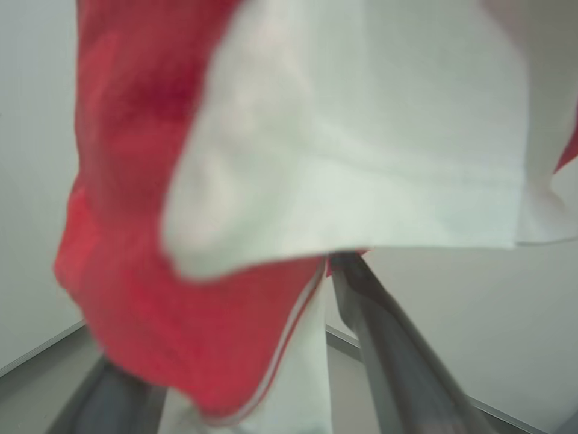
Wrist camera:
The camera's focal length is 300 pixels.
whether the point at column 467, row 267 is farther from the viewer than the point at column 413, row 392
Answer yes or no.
yes
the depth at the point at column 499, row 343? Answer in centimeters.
roughly 56.6 centimetres
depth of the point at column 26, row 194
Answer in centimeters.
roughly 42.8 centimetres
